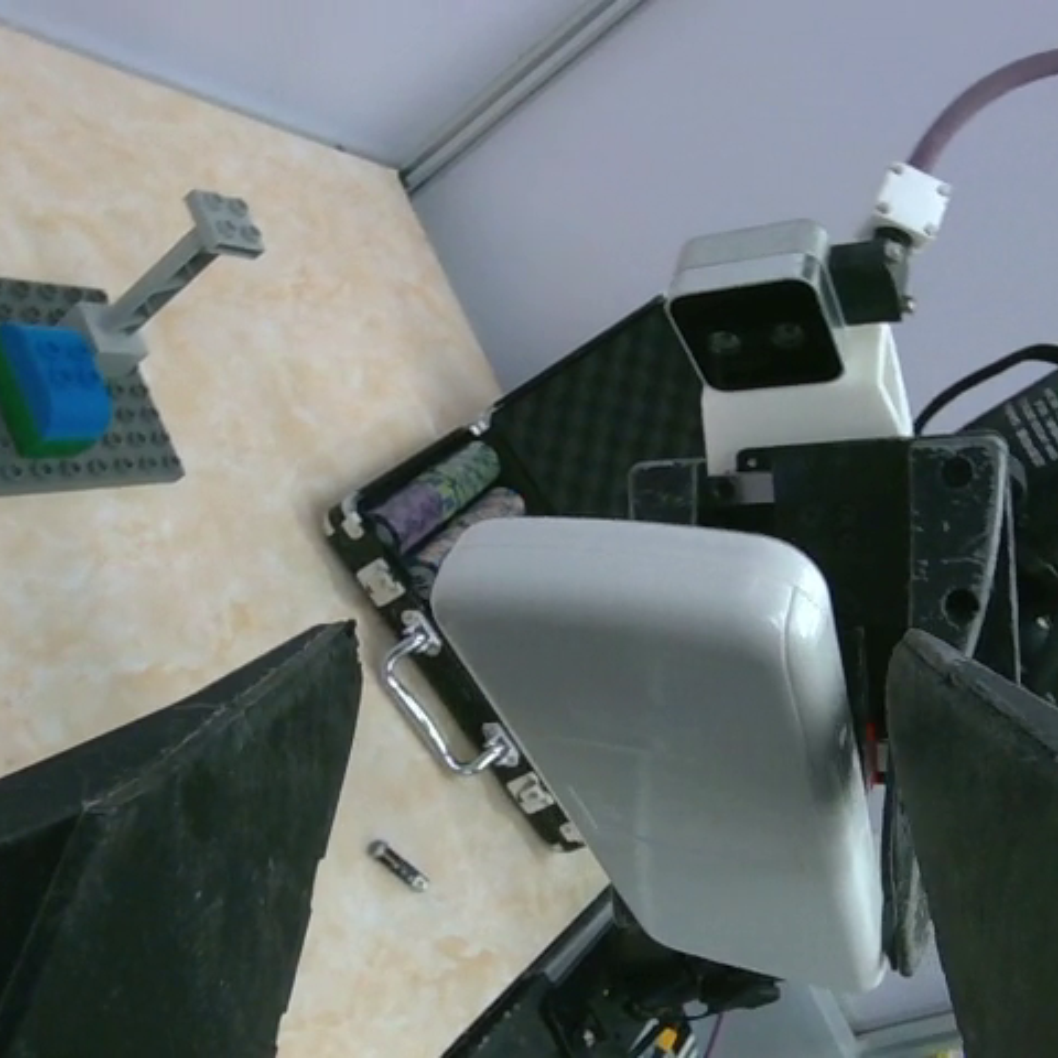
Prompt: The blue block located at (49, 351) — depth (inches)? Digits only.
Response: 18.7

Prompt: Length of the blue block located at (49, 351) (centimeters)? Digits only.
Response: 6.1

